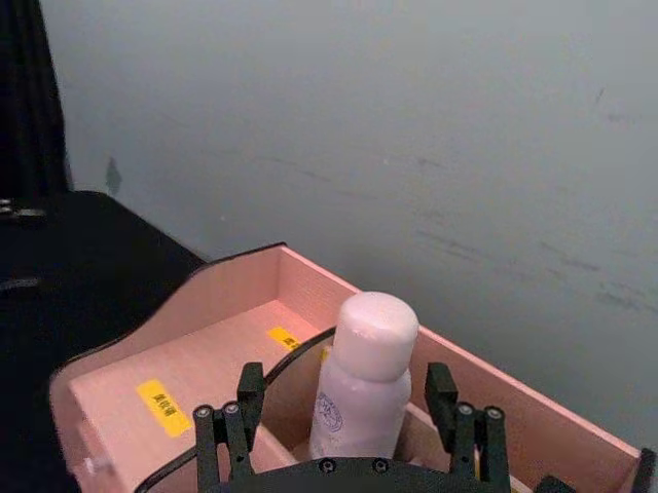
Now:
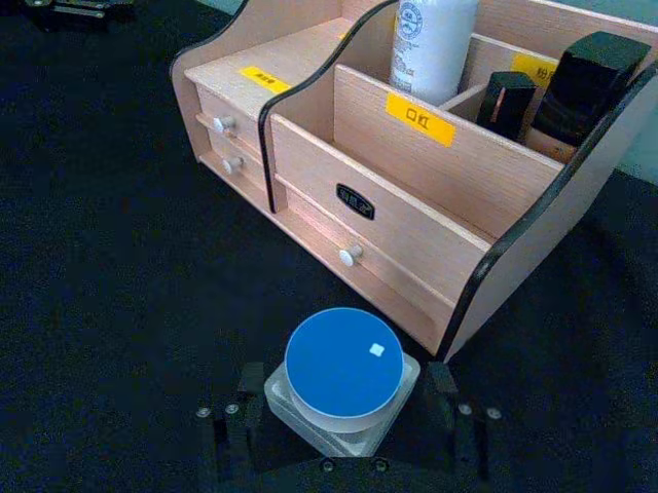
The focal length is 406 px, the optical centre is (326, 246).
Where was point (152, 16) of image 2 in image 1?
[96, 238]
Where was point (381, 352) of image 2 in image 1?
out of view
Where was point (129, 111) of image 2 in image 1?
[14, 373]
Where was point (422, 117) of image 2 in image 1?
out of view
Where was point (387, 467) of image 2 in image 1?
on the gripper
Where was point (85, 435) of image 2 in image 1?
out of view
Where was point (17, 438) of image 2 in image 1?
out of view
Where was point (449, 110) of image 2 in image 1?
out of view
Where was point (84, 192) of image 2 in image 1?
out of view
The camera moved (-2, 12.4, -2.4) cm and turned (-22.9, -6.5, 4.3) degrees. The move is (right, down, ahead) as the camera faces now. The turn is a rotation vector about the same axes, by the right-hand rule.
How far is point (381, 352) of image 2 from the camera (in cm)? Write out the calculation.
In image 1: out of view, so can't triangulate
Estimated depth ≈ 15.4 cm
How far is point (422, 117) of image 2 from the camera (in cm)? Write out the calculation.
In image 1: out of view, so can't triangulate
Estimated depth ≈ 23.7 cm
